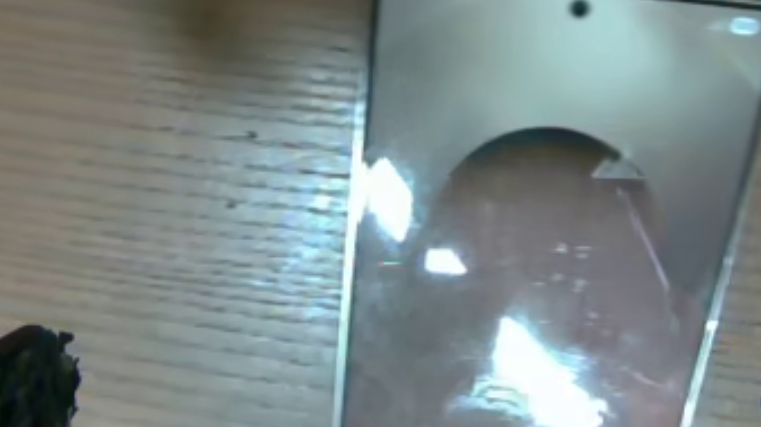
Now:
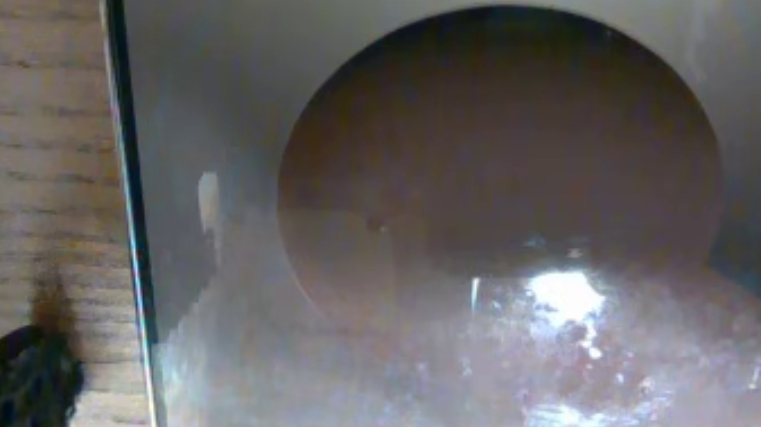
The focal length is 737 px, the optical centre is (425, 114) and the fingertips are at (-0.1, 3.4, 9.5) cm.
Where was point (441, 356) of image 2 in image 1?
[511, 313]
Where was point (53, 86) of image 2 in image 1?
[306, 158]
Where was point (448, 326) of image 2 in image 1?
[516, 295]
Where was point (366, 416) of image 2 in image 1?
[466, 352]
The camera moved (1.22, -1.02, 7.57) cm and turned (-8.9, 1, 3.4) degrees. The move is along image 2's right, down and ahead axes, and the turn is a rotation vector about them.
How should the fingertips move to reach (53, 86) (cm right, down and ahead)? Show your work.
Same point in image 1: (306, 158)
Lens distortion: small
Without the rotation = (306, 158) rotated by (8.9, -1, -3.4) degrees = (292, 51)
Shift in x = 292 - 53 = 239 px
Pixels from centre = 292 - 425 = -133 px
Depth = (focal length * move right - pixels from centre * move ahead) / shift = (737 * 1.22 - (-133) * 7.57) / 239 = (899.14 - (-1006.81)) / 239 = 1905.95 / 239 = 8.0 cm
Right of the camera = (x - centre x) * depth / focal length = (53 - 425) * 8.0 / 737 = -4.0 cm
Down from the camera = (y - centre y) * depth / focal length = (86 - 114) * 8.0 / 737 = -0.3 cm
From the fingertips = (right, down, depth) - fingertips = (-4.0, -0.3, 8.0) - (-0.1, 3.4, 9.5) = (-3.9, -3.7, -1.5) cm
Between the fingers? no
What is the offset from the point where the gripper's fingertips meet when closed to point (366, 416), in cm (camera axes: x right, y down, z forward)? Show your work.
Same point in image 1: (466, 352)
Lens distortion: small
Without the rotation = (466, 352) rotated by (8.9, -1, -3.4) degrees = (462, 228)
Shift in y = 228 - 416 = -188 px
Pixels from centre = 228 - 114 = 114 px
Depth = (focal length * move down - pixels from centre * move ahead) / shift = (737 * (-1.02) - 114 * 7.57) / (-188) = (-751.74 - 862.98) / (-188) = -1614.72 / (-188) = 8.6 cm
Right of the camera = (x - centre x) * depth / focal length = (366 - 425) * 8.6 / 737 = -0.7 cm
Down from the camera = (y - centre y) * depth / focal length = (416 - 114) * 8.6 / 737 = 3.5 cm
From the fingertips = (right, down, depth) - fingertips = (-0.7, 3.5, 8.6) - (-0.1, 3.4, 9.5) = (-0.6, 0.1, -0.9) cm
Between the fingers? yes
